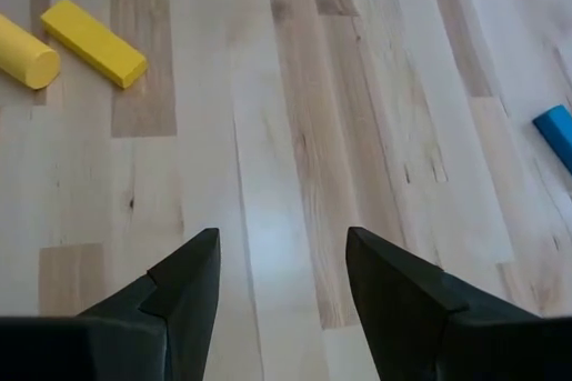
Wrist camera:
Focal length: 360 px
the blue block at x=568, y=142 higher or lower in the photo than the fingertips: higher
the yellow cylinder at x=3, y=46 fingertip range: 23.2 centimetres
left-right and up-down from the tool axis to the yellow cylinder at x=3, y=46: left 16.7 centimetres and up 5.8 centimetres
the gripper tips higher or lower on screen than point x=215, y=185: lower
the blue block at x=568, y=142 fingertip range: 35.1 centimetres
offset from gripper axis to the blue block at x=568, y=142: right 27.5 centimetres and down 2.2 centimetres
